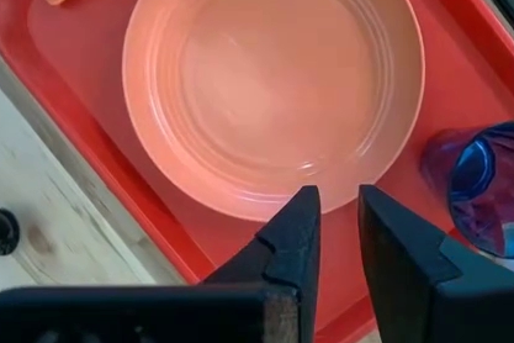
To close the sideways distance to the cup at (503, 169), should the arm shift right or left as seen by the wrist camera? right
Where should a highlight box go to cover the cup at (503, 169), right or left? right
